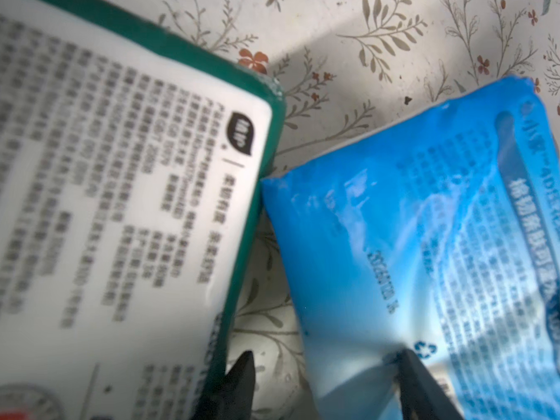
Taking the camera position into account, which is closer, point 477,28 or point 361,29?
point 361,29

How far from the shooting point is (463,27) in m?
0.172

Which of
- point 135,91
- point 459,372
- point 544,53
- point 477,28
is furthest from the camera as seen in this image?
point 544,53

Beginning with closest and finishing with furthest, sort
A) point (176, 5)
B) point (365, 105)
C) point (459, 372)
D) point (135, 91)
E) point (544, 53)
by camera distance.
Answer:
point (135, 91) → point (459, 372) → point (176, 5) → point (365, 105) → point (544, 53)

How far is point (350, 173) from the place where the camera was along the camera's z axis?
0.086 m

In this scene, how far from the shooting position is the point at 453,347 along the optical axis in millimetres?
88

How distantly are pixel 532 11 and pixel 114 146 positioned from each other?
30.6 centimetres

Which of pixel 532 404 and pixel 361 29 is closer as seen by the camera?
pixel 532 404

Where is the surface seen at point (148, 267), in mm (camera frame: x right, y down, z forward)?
(-29, 12, 70)

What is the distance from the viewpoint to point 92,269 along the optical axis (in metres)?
0.067

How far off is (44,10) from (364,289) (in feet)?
0.328

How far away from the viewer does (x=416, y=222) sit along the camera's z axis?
86 mm

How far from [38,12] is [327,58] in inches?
4.48

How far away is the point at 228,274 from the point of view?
76 mm

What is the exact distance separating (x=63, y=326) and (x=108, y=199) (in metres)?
0.025

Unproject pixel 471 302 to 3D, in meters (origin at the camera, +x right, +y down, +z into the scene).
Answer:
(0.067, 0.030, 0.087)

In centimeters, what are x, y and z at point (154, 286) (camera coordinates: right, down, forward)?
(-2.8, 1.6, 7.0)

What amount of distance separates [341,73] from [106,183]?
0.121 m

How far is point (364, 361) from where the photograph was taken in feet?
0.297

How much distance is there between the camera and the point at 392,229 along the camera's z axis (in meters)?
0.087

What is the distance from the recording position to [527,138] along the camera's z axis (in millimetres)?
79

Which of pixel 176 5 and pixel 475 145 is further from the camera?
pixel 176 5

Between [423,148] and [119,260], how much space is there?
8.9 centimetres
